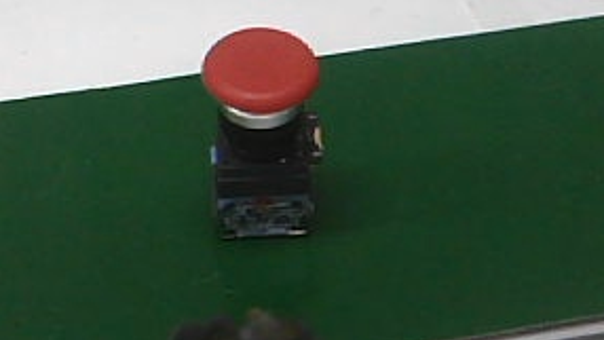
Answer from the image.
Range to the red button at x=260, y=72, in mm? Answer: About 320mm from the camera.
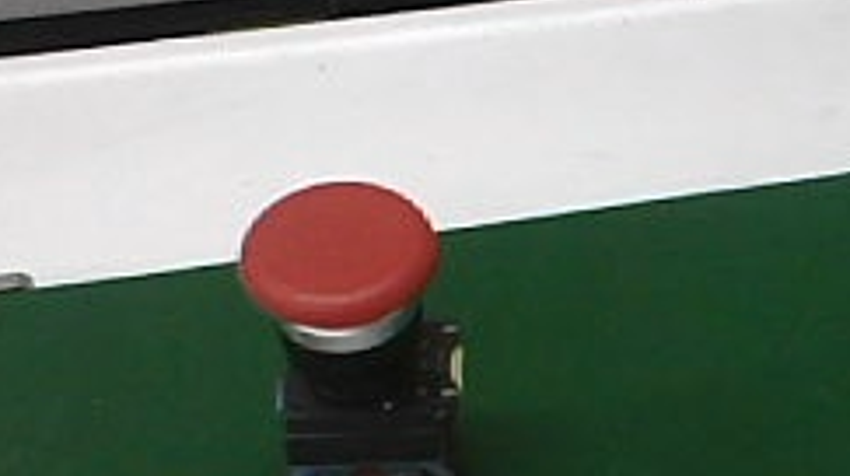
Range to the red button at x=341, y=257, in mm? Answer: About 322mm from the camera.
